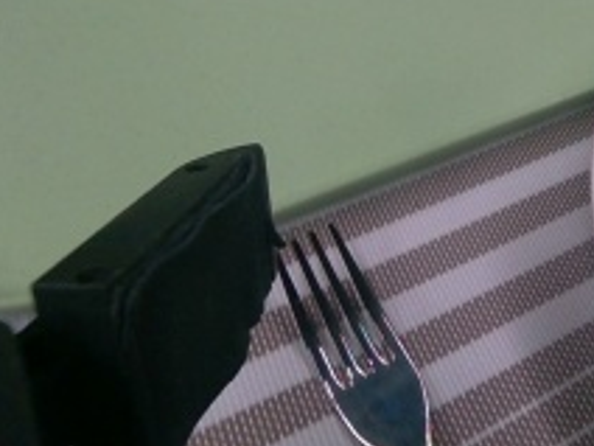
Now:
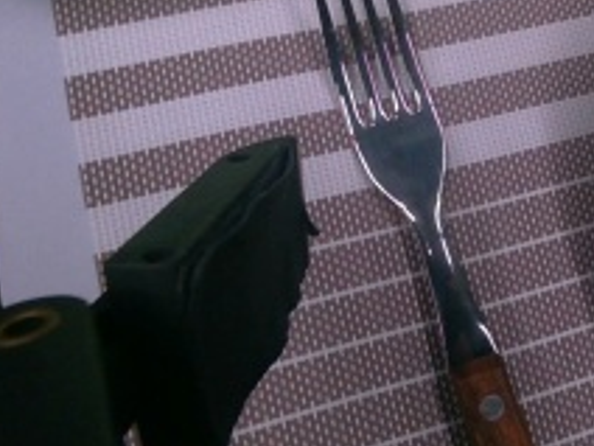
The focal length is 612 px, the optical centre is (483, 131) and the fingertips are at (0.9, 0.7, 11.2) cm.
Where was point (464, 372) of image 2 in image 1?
out of view
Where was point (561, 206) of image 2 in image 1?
[549, 419]
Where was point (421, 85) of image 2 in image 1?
[390, 334]
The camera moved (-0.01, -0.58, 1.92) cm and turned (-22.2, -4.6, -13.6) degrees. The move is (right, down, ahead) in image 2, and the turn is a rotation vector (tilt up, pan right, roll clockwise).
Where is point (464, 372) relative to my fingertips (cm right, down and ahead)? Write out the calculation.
In image 1: out of view, so can't triangulate
Depth ≈ 14.9 cm
Right of the camera = (x − centre x) × depth / focal length = (464 − 483) × 14.9 / 612 = -0.5 cm
Down from the camera = (y − centre y) × depth / focal length = (372 − 131) × 14.9 / 612 = 5.9 cm
From the fingertips = (right, down, depth) − fingertips = (-0.5, 5.9, 14.9) − (0.9, 0.7, 11.2) = (-1.4, 5.2, 3.7) cm
Is that point where the fingertips would close? no
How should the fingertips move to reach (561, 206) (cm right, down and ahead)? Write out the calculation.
In image 1: (549, 419)
Lens distortion: small
Corrected for the turn = (549, 419) rotated by (22.2, 4.6, 13.6) degrees = (553, 178)
Shift in y = 178 − 206 = -28 px
Pixels from centre = 178 − 131 = 47 px
Depth = (focal length × move down − pixels from centre × move ahead) / shift = (612 × (-0.58) − 47 × 1.92) / (-28) = (-354.96 − 90.24) / (-28) = -445.2 / (-28) = 15.9 cm
Right of the camera = (x − centre x) × depth / focal length = (561 − 483) × 15.9 / 612 = 2.0 cm
Down from the camera = (y − centre y) × depth / focal length = (206 − 131) × 15.9 / 612 = 1.9 cm
From the fingertips = (right, down, depth) − fingertips = (2.0, 1.9, 15.9) − (0.9, 0.7, 11.2) = (1.1, 1.2, 4.7) cm
Is that point where the fingertips would close? no
